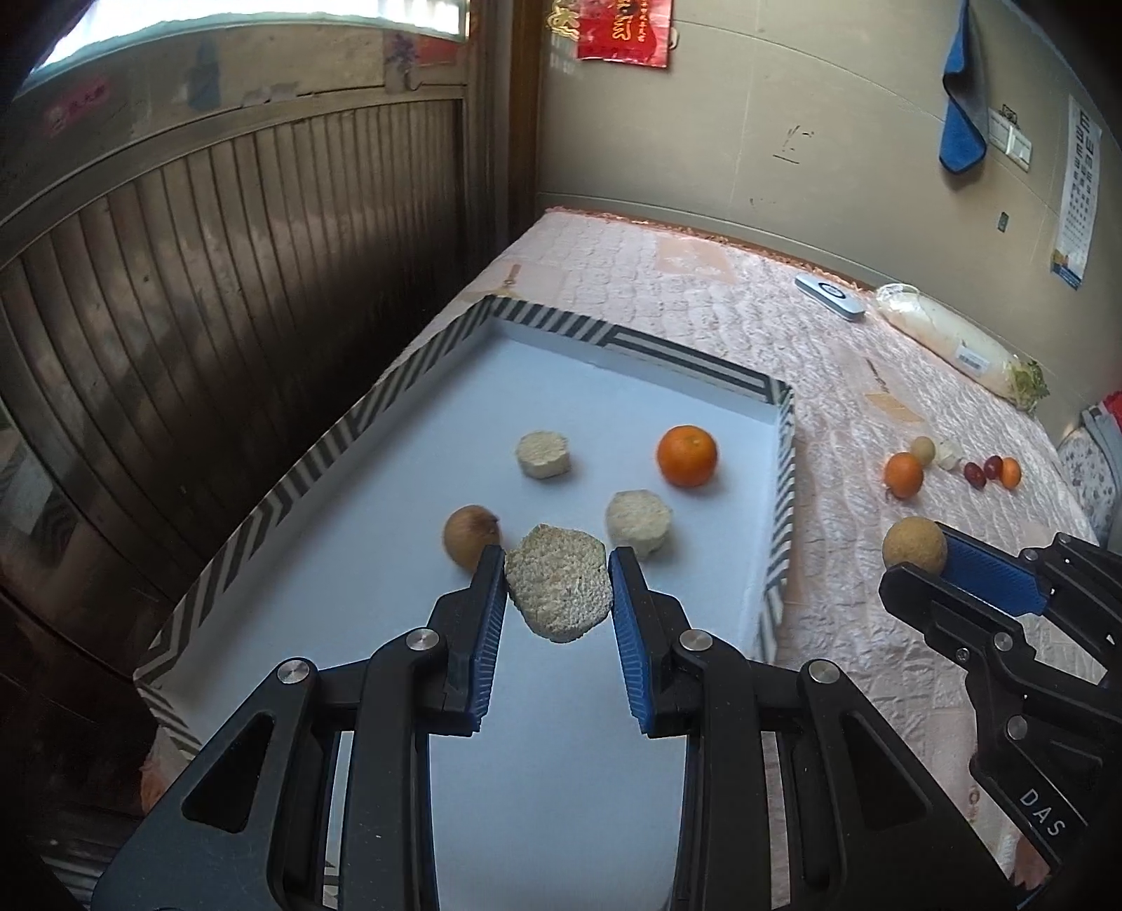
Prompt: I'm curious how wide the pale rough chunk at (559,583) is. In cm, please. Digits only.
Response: 2.5

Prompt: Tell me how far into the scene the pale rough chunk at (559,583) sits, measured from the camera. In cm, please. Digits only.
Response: 10.6

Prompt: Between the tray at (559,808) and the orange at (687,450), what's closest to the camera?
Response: tray

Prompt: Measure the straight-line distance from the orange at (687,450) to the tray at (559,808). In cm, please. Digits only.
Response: 17.7

